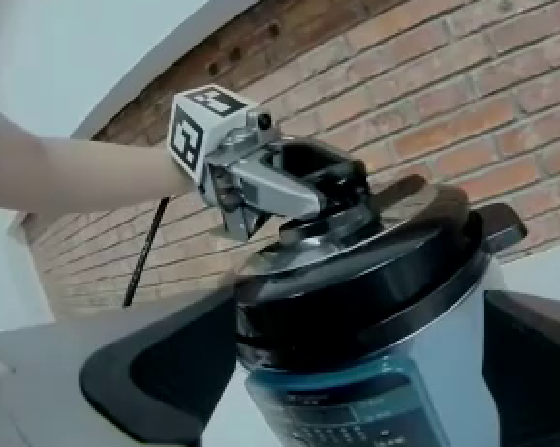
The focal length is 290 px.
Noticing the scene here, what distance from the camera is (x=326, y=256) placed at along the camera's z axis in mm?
205

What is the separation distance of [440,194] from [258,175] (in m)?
0.156

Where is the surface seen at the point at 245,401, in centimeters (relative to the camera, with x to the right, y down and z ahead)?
(-6.3, 28.2, 46.0)

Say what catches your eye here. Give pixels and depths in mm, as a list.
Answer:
- cooker [376,391]: 152 mm

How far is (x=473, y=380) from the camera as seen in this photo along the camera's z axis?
0.160 meters

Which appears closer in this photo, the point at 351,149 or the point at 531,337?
the point at 531,337

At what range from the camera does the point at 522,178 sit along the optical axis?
0.395 meters

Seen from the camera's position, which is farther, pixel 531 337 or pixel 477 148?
pixel 477 148

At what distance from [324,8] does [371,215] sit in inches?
19.38

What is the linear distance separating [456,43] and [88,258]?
1596mm

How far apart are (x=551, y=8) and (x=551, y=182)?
12.55 inches

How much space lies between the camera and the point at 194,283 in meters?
0.918

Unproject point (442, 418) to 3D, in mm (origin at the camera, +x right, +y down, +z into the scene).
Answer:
(89, 125, 152)

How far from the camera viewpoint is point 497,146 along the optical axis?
0.401m

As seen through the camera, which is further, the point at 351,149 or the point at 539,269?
the point at 351,149

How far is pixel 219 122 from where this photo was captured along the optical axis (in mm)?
264

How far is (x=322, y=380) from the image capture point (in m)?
0.164

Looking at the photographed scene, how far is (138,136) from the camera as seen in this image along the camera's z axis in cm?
89.1
